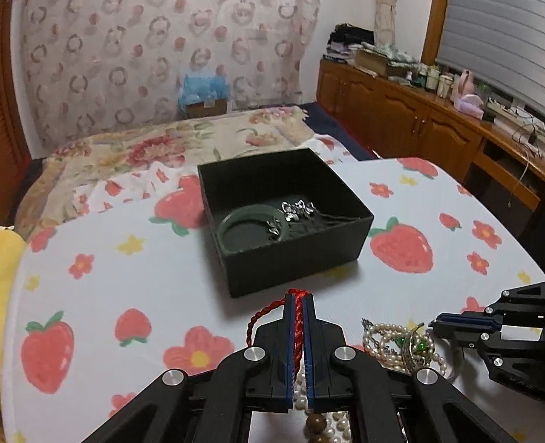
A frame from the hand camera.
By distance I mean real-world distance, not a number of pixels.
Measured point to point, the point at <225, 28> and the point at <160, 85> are 63.4cm apart.
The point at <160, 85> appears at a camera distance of 165.2cm.
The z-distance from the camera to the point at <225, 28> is 154.6cm.
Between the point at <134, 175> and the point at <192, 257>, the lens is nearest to the point at <192, 257>.
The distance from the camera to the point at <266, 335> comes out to 9.1cm.
